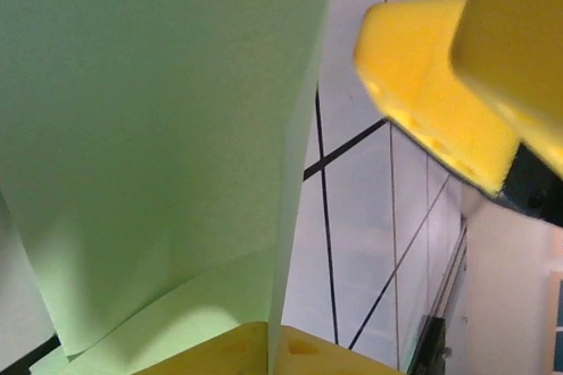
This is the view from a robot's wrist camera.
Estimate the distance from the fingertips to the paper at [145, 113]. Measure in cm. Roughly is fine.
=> roughly 6 cm
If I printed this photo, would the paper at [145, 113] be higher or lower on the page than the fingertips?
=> higher
